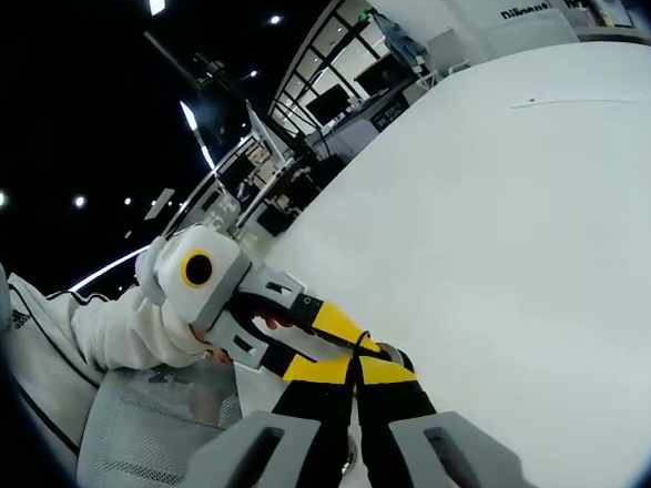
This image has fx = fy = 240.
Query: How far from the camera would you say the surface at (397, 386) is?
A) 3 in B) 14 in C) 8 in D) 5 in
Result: A
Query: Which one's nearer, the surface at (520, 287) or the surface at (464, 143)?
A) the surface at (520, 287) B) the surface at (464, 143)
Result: A
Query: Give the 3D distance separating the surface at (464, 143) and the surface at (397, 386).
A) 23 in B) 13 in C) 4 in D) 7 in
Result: B
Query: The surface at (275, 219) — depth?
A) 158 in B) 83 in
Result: A
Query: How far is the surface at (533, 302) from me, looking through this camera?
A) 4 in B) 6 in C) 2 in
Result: A
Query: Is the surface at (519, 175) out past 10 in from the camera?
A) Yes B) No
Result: B
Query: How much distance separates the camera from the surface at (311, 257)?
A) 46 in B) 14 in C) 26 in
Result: B
